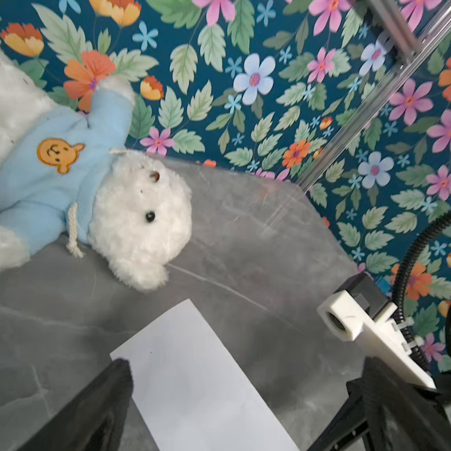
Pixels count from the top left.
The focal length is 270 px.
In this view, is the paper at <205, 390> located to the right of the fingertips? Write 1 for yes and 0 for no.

0

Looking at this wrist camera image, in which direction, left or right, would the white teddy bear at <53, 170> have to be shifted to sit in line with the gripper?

Right.

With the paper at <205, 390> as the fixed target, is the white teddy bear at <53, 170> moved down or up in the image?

Down.

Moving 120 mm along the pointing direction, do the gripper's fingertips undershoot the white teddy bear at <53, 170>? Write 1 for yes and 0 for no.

1

